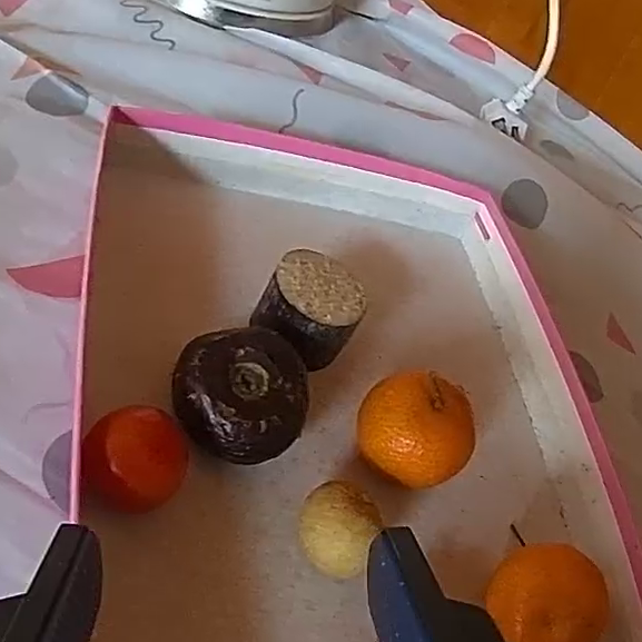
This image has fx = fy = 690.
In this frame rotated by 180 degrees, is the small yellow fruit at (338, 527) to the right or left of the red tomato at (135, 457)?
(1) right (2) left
2
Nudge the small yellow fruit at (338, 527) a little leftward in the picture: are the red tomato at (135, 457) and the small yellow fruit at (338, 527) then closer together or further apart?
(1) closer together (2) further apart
1
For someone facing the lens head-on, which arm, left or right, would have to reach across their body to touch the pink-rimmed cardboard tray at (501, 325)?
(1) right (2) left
1
